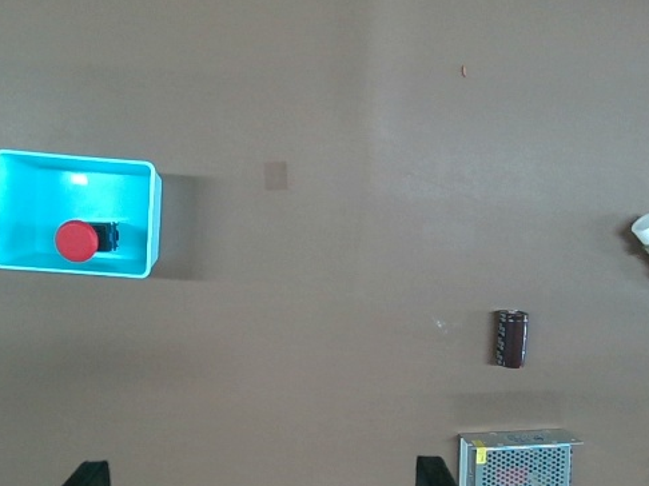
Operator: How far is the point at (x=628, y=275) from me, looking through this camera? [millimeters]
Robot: Depth: 615 millimeters.
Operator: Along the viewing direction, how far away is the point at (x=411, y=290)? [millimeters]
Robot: Maybe 585 millimeters.
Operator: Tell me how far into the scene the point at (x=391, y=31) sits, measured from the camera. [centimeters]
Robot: The depth is 56.7 centimeters.
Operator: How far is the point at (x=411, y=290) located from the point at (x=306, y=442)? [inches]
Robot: Somewhere around 8.3 inches.
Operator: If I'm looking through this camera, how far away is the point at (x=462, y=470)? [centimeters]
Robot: Close to 59.2 centimeters.
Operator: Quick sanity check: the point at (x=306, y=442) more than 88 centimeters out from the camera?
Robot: No.
